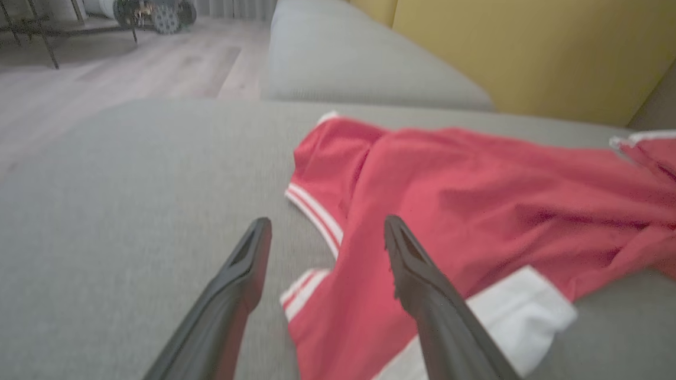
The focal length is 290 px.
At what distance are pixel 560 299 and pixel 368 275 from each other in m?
0.108

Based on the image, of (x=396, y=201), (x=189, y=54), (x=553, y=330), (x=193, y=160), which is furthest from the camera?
(x=189, y=54)

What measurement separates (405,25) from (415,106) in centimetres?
90.5

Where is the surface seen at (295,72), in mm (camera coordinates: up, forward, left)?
(267, 659, 97)

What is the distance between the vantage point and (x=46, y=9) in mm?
2215

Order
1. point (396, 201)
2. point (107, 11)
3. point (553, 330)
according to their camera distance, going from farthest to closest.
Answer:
point (107, 11) → point (396, 201) → point (553, 330)

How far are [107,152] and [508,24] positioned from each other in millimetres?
879

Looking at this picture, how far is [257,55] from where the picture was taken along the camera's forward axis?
202.5 centimetres

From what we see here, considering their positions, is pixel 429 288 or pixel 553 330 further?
pixel 553 330

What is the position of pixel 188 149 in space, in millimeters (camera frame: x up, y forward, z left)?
(43, 298, 157)

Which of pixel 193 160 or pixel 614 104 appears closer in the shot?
pixel 193 160

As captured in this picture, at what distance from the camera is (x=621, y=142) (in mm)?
431

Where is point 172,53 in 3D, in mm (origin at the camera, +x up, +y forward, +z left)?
(899, 1851, 1084)

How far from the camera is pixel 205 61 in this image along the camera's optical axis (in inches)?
69.81

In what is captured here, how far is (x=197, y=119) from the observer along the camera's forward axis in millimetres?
360

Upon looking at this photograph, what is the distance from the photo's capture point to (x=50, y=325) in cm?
15.0

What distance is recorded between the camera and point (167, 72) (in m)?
1.555

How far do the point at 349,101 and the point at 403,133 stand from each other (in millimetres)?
390

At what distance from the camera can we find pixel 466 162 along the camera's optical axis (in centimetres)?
24.6

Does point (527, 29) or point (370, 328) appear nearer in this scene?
point (370, 328)

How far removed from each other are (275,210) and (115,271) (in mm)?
117

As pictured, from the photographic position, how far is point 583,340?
18.7 cm

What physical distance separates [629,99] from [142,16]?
300.8cm
